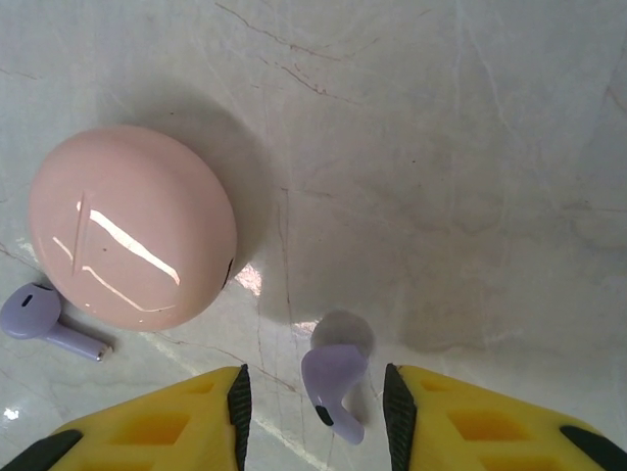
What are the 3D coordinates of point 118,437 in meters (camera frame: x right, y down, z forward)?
(-0.031, 0.032, 0.062)

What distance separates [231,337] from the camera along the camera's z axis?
0.371ft

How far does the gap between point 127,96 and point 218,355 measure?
0.073 metres

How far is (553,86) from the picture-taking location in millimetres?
77

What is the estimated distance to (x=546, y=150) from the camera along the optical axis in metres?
0.081

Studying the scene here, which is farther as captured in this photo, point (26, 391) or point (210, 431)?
point (26, 391)

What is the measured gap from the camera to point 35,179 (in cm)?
9.0

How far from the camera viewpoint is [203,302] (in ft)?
0.305

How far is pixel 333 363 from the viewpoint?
0.099 meters

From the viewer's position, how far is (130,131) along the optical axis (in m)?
0.085

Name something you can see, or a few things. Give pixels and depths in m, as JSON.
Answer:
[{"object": "purple earbud", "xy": [335, 378], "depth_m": 0.099}, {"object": "closed round pink case", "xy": [131, 230], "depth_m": 0.085}]

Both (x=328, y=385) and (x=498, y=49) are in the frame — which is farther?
(x=328, y=385)

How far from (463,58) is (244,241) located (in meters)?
0.064

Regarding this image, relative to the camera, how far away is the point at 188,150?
0.089 m

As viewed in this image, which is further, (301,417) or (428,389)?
(301,417)

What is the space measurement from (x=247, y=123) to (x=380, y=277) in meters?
0.048

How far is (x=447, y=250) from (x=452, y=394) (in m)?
0.032

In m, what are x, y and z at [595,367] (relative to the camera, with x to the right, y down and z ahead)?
(0.066, 0.031, 0.094)
